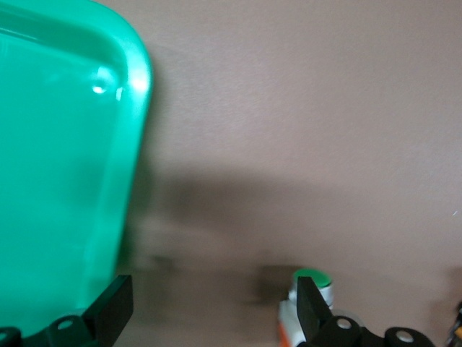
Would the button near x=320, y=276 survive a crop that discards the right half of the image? No
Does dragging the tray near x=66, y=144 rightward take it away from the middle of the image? No
